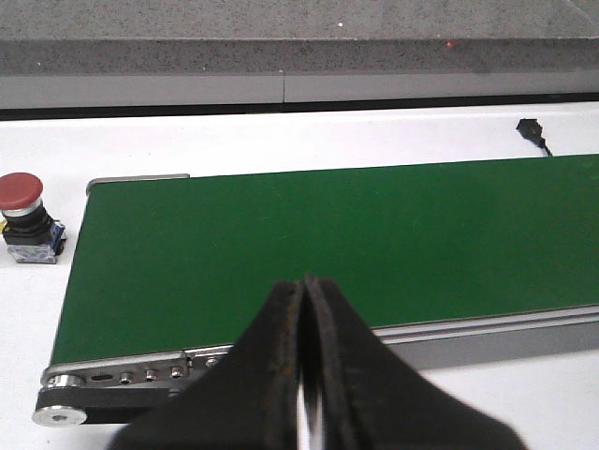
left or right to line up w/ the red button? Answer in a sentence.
For the red button, it's left.

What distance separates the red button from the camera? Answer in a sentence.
The camera is 35.3cm from the red button.

